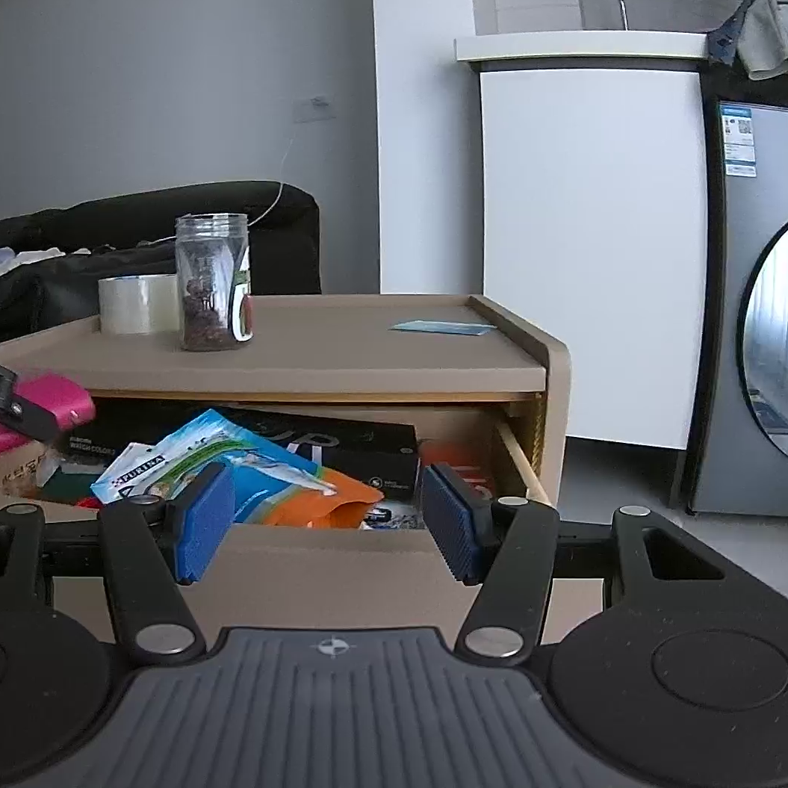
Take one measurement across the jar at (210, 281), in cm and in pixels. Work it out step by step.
Actual size ~ 5.7 cm
Endpoints: (177, 283), (250, 280)
Apparent size = sqrt((250 - 177)**2 + (283 - 280)**2) = 73 px
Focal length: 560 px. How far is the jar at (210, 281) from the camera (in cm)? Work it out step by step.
Distance from the camera = focal length * actual size / apparent size = 560 * 5.7 / 73 = 43.7 cm
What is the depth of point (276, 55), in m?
1.88
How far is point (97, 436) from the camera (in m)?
0.41
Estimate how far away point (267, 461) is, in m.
0.30
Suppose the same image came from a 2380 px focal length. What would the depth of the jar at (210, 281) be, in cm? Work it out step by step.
Distance from the camera = focal length * actual size / apparent size = 2380 * 5.7 / 73 = 185.8 cm
